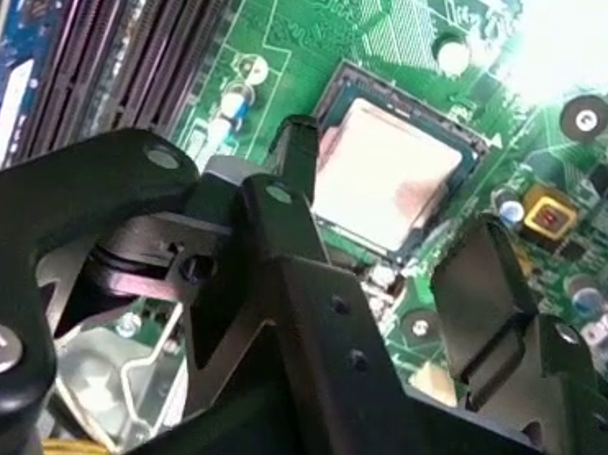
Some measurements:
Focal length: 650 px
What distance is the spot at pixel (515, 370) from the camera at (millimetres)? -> 114mm
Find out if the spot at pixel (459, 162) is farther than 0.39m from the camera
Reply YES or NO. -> NO
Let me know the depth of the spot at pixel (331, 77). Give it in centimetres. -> 15.7cm
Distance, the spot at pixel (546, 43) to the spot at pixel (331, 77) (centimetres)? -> 5.1cm
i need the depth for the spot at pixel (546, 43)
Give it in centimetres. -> 14.9cm
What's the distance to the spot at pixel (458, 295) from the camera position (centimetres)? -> 14.6cm
